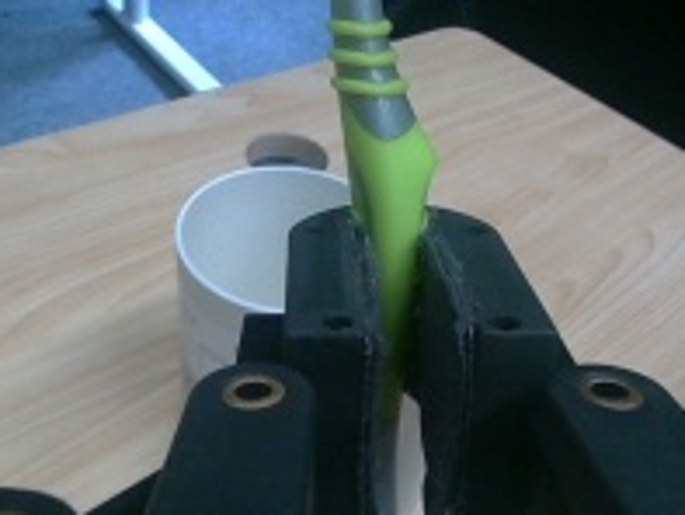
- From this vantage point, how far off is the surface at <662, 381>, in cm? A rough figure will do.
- 37 cm.
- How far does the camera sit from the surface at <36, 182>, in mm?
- 402 mm.
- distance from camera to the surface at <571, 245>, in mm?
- 435 mm.
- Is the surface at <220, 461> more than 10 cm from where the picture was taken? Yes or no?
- No.
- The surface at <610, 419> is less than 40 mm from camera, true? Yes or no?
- No.
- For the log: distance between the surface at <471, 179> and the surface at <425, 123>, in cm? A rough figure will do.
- 6 cm.
